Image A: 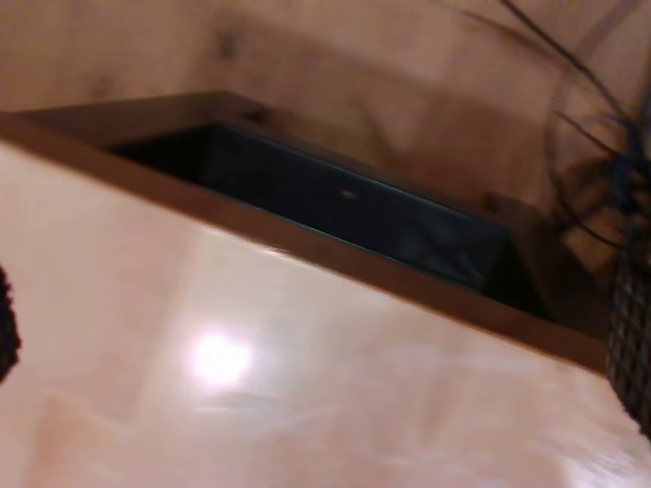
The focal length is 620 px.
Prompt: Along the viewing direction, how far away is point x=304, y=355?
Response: 27.1 centimetres

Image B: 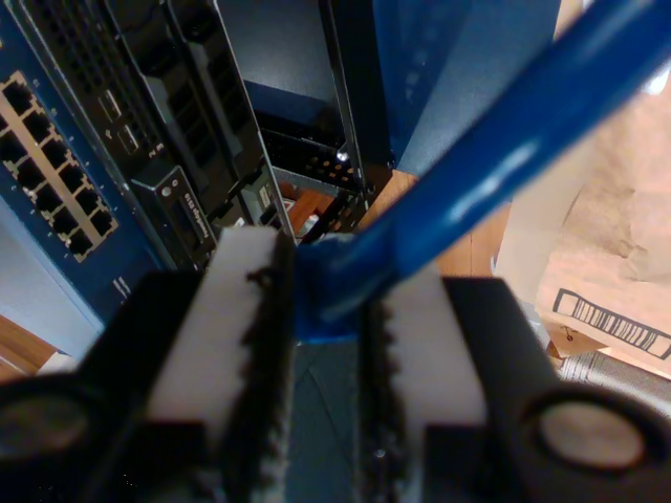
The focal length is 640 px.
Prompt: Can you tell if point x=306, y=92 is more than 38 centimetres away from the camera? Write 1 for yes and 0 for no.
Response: 1

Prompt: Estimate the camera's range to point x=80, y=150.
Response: 27.3 centimetres

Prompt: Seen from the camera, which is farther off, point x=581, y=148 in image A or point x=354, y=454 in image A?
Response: point x=581, y=148 in image A

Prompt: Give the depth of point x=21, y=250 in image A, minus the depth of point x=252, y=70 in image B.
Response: -27.5 centimetres

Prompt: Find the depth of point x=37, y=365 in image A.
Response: 28.7 centimetres

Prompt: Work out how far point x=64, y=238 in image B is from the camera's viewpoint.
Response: 28.1 centimetres

